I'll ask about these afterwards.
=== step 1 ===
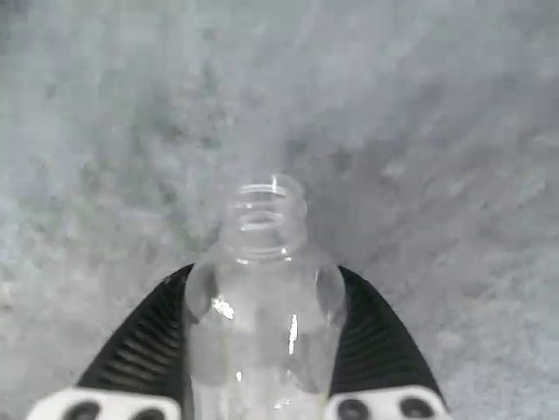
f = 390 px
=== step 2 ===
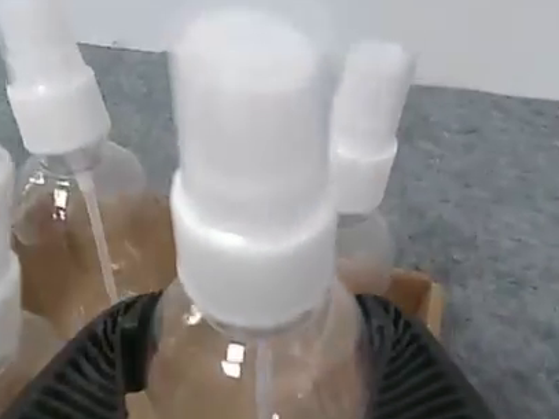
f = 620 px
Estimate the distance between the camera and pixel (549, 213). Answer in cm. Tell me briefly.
About 31.9 cm.

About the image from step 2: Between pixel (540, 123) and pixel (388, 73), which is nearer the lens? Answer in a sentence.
Pixel (388, 73) sits closer.

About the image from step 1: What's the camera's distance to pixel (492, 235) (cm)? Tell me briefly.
Roughly 11.5 cm from the viewpoint.

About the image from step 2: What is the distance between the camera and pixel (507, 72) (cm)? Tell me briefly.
39.3 cm, roughly.

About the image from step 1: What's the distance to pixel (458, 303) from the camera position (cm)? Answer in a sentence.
Its depth is about 12.8 cm.

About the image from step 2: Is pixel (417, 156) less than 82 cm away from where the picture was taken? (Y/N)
Y

